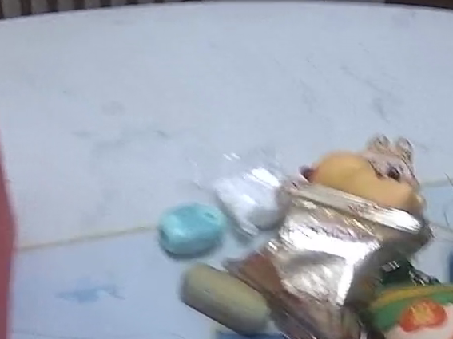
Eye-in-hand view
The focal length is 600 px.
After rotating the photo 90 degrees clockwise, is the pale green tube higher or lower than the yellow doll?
higher
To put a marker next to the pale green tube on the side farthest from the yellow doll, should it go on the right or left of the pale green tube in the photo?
left
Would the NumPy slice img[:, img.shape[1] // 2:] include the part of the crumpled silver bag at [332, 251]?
yes
